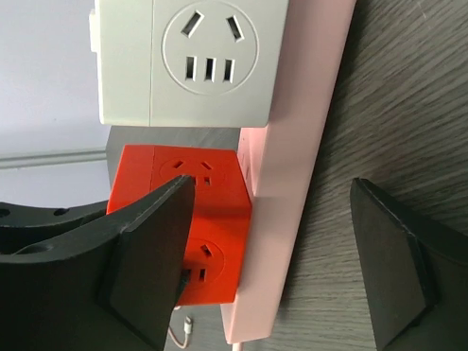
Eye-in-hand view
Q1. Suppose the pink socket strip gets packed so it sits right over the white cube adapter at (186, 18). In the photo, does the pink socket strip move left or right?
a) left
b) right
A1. a)

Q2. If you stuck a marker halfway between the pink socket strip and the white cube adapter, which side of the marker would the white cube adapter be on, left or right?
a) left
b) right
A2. a)

